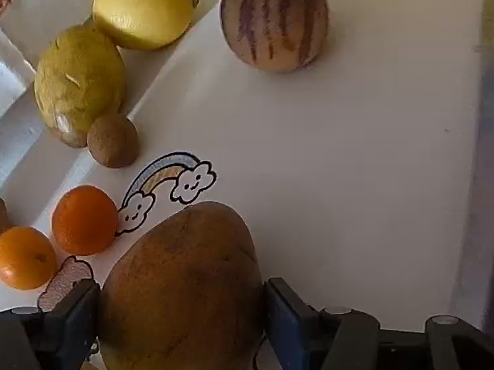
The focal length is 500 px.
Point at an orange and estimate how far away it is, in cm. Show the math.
Location: (82, 219)
Edges: (85, 185), (85, 256)
Span in the image = 256 − 185 = 71 px
Physical span ≈ 3.4 cm
Distance = focal length × physical span / span in the image = 500 × 3.4 / 71 = 23.9 cm
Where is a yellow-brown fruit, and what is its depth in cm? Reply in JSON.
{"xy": [182, 303], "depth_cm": 11.7}
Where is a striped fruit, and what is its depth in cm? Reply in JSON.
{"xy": [272, 20], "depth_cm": 19.5}
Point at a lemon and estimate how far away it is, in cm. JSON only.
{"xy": [143, 4], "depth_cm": 26.9}
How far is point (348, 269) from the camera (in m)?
0.157
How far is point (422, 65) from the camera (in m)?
0.181
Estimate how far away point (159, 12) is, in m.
0.271
